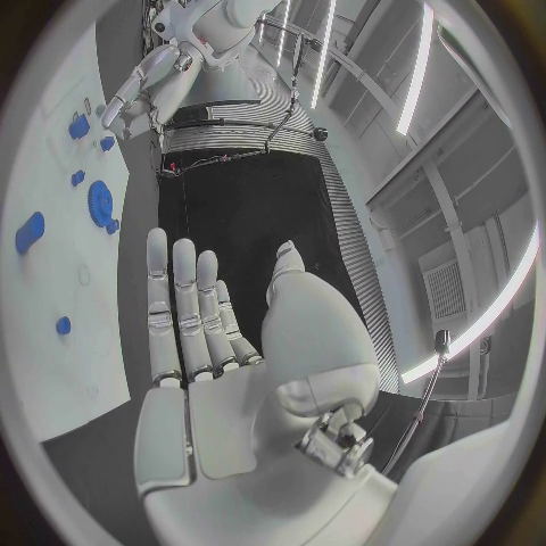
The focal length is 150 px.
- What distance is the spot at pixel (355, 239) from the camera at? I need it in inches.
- 56.0 in
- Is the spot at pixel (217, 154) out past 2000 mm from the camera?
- No
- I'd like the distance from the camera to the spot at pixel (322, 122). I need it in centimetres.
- 196.7 cm
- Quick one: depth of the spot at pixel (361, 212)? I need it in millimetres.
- 1574 mm
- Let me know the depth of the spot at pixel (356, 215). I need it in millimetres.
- 1526 mm
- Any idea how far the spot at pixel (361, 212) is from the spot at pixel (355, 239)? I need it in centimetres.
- 39.4 cm
